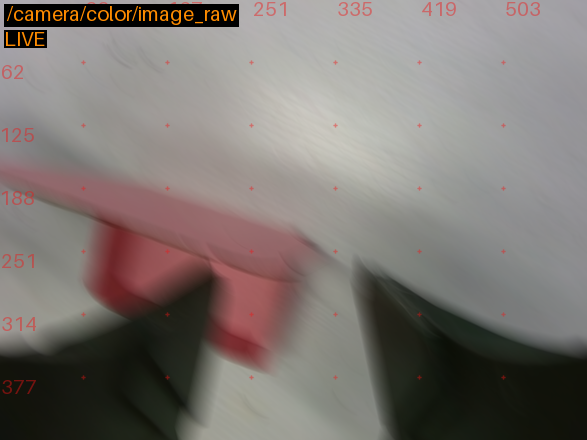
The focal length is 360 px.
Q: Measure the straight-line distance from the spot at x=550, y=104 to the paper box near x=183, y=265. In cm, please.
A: 23.8 cm.
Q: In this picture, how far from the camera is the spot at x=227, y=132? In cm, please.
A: 23.6 cm.
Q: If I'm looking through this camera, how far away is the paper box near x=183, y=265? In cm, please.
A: 24.7 cm.
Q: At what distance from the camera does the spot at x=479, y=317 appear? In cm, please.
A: 20.2 cm.
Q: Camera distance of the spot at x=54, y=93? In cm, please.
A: 27.0 cm.
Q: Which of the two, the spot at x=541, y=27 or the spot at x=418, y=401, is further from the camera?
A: The spot at x=541, y=27.
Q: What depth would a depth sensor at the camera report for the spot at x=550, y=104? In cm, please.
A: 18.9 cm.
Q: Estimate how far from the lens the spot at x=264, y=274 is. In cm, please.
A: 23.3 cm.
